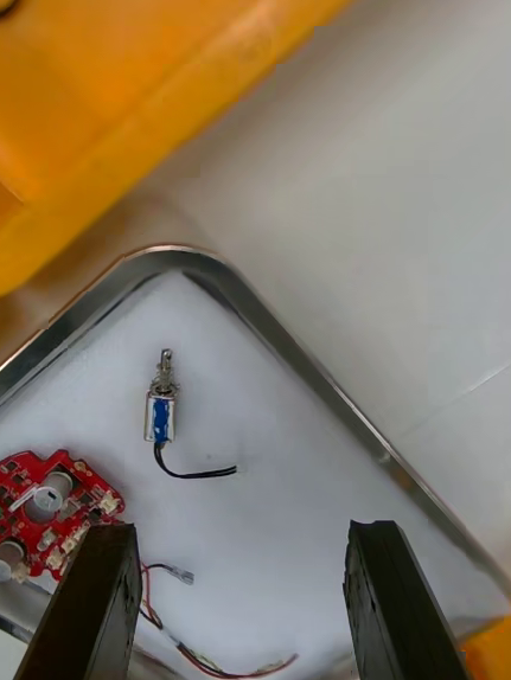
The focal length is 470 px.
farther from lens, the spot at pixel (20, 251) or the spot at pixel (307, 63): the spot at pixel (307, 63)
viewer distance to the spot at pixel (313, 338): 25.1 cm
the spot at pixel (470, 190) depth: 22.4 cm
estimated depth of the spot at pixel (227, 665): 36.2 cm
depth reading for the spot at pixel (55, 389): 24.5 cm
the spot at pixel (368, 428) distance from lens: 24.7 cm
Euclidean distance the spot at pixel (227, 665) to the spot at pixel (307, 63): 40.5 cm
